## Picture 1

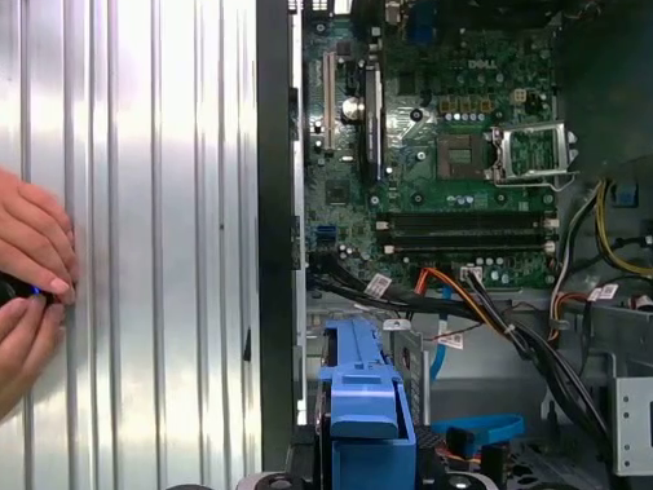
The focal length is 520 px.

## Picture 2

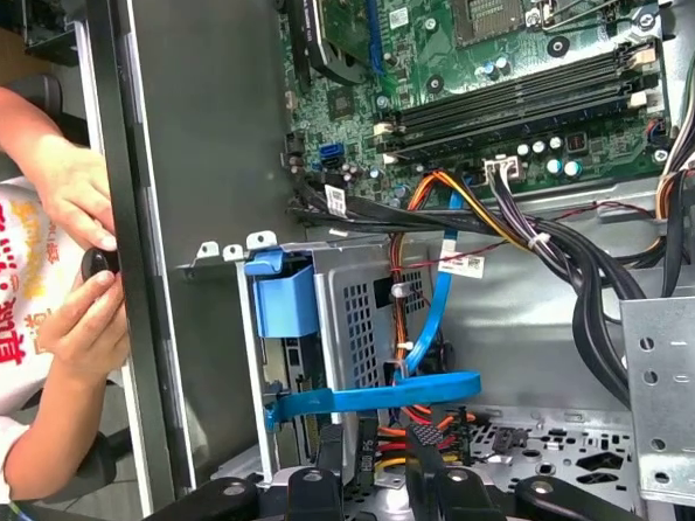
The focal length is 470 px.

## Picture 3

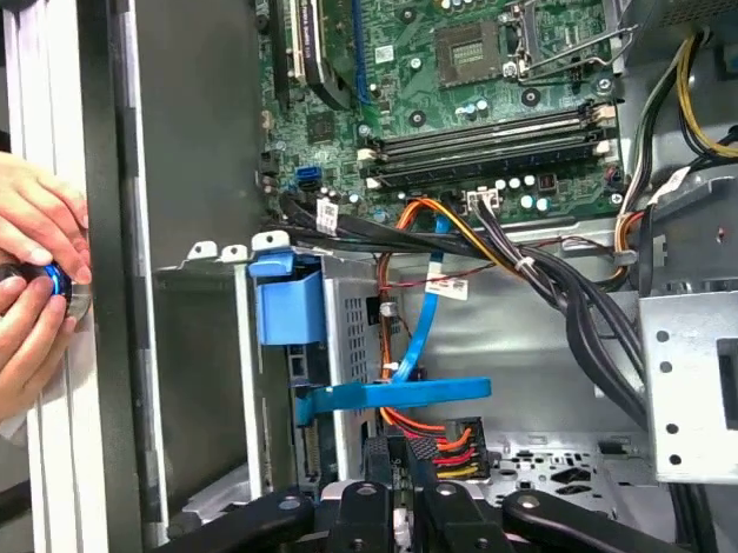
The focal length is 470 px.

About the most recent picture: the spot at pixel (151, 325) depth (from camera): 20.4 cm
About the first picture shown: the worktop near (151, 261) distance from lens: 46.8 cm
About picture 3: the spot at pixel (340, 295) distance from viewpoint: 21.3 cm
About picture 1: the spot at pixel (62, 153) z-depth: 46.9 cm
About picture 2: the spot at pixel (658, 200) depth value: 23.4 cm
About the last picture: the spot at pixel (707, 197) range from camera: 17.0 cm
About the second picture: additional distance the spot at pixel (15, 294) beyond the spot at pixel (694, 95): 43.5 cm
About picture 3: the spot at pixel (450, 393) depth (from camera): 17.0 cm
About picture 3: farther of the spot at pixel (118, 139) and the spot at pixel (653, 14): the spot at pixel (653, 14)
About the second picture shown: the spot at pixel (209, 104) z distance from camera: 28.0 cm
